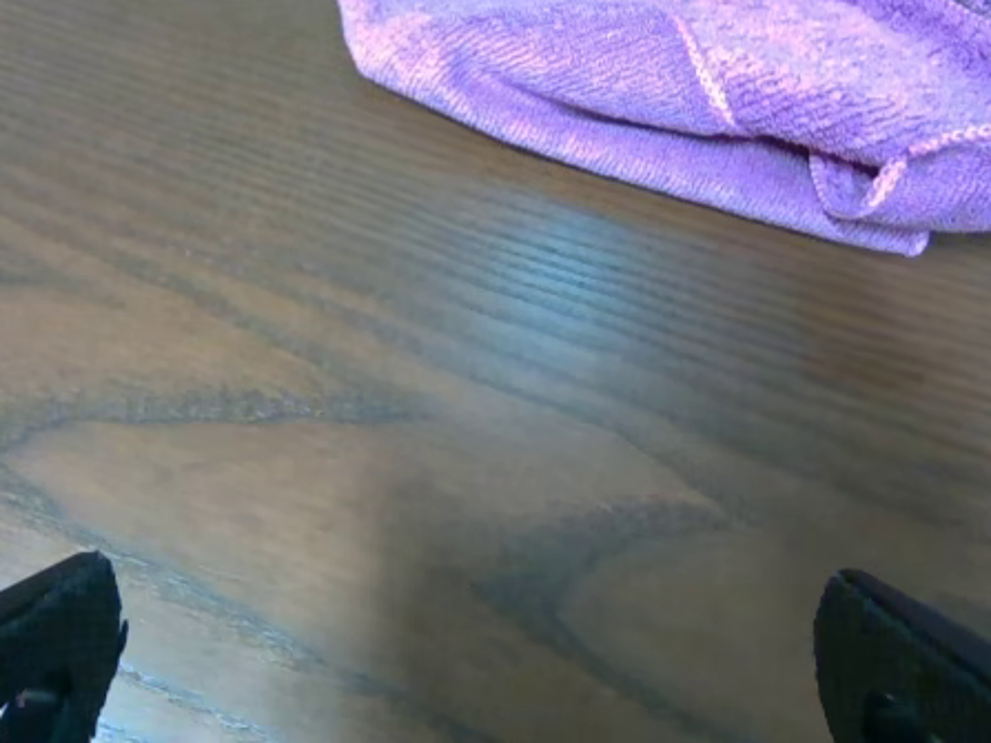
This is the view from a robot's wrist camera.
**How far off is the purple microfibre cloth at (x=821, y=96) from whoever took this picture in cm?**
About 19.0 cm

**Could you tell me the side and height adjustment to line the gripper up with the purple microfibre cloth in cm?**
9.4 cm to the right, then 5.5 cm up

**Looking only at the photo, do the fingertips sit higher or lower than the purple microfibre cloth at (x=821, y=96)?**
Lower

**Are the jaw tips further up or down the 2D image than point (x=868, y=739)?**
Up

